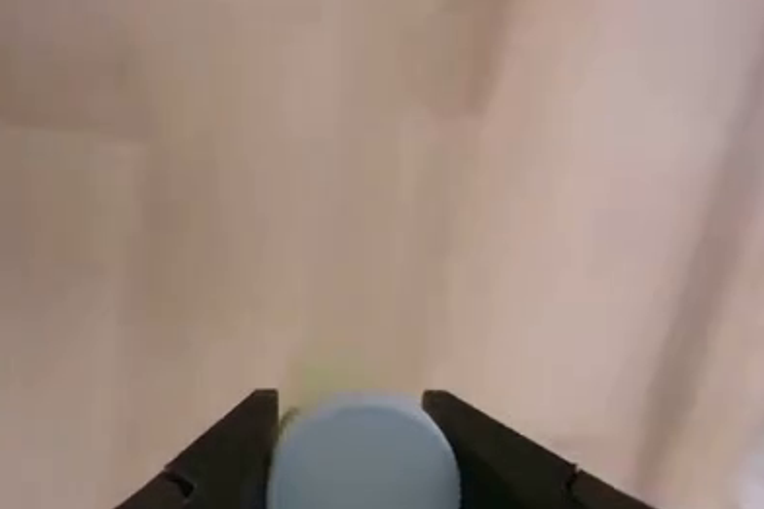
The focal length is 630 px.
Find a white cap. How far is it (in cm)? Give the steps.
Pixel: (365, 496)
Edges: (267, 491), (458, 491)
Apparent span = 458 - 267 = 191 px
Actual span ≈ 2.5 cm
Distance = focal length × actual span / apparent span = 630 × 2.5 / 191 = 8.2 cm
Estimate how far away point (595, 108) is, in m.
0.191
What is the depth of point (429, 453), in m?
0.081
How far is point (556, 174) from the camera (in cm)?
19.1
